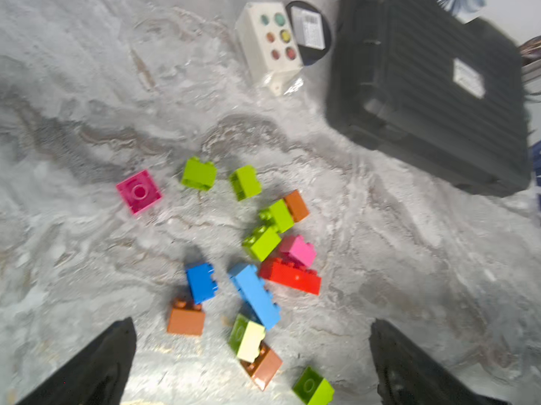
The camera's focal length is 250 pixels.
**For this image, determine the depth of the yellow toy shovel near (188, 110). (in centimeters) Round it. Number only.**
not in the image

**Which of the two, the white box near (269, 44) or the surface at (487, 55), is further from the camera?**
surface at (487, 55)

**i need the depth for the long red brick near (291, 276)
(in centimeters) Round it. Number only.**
28

